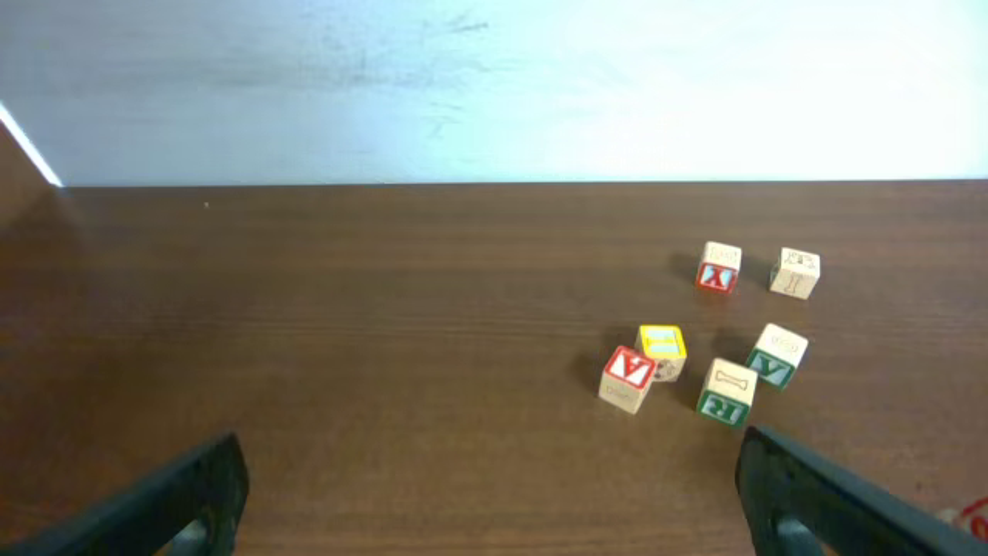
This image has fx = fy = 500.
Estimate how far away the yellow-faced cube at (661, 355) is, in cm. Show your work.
True size ≈ 4.1 cm
Endpoints: (661, 326), (661, 380)
Size in pixels = 380 − 326 = 54 px
Depth = focal length × true size ÷ size in pixels = 500 × 4.1 ÷ 54 = 38.0 cm
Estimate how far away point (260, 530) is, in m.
0.310
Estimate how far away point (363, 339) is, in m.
0.422
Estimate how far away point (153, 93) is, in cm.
53.8
